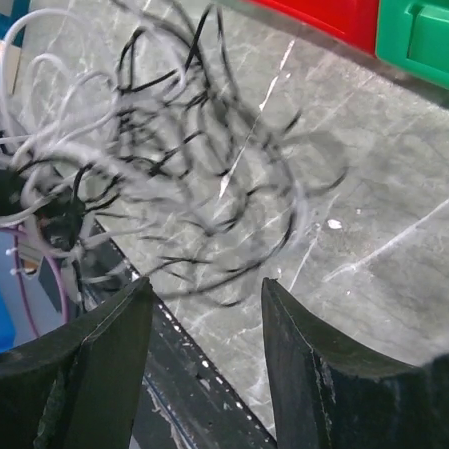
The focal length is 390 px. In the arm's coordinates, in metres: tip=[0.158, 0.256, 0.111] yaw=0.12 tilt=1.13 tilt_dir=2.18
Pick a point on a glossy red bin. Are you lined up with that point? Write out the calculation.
Glossy red bin: pixel (349, 20)
Going straight down, the gripper lands at: (336, 276)
Offset right in the picture ≈ 0.031 m
Offset up in the picture ≈ 0.115 m
Picture right, in the arm's axes = (cos(yaw), sin(yaw)) = (cos(0.12), sin(0.12)) = (0.993, 0.120)
Picture up, in the arm's axes = (-sin(yaw), cos(yaw)) = (-0.120, 0.993)
Move = offset right × picture right + offset up × picture up = 0.031 × (0.993, 0.120) + 0.115 × (-0.120, 0.993) = (0.017, 0.118) m
Target = tip + move = (0.158, 0.256) + (0.017, 0.118) = (0.175, 0.374) m
Length of the move = √(0.017² + 0.118²) = 0.119 m
Lined up (within 0.02 m)? 0.119 ≥ 0.02, so no
